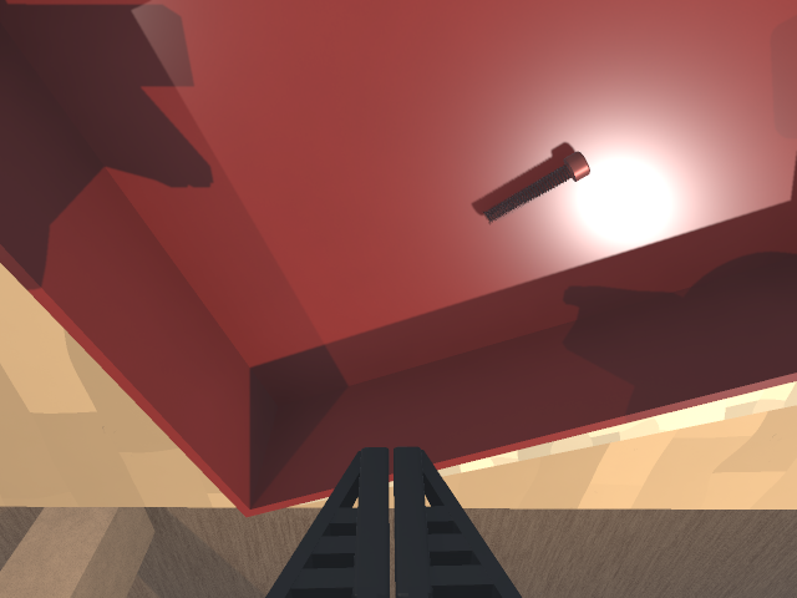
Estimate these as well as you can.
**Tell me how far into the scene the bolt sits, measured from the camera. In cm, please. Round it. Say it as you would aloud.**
Sixteen centimetres

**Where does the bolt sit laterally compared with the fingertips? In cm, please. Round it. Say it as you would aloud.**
Right: five centimetres

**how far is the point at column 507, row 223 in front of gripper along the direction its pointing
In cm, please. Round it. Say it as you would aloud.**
Nine centimetres

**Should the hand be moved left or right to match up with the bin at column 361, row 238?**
Left

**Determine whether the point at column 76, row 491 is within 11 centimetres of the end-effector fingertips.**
No

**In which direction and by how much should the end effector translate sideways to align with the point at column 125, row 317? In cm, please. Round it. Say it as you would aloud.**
Left: nine centimetres

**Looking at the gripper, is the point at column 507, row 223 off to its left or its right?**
Right

